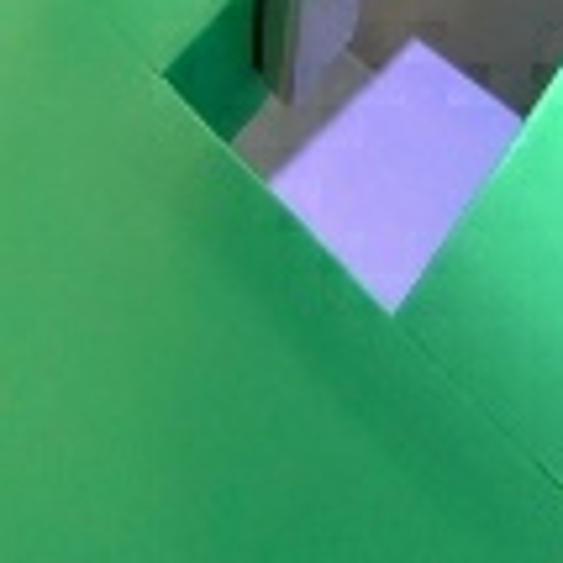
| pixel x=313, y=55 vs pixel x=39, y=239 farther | pixel x=313, y=55 |
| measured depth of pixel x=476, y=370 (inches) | 4 |
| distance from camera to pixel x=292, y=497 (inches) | 4 |
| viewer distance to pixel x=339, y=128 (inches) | 14 |
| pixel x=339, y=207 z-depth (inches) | 12 |
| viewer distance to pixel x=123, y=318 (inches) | 4 |
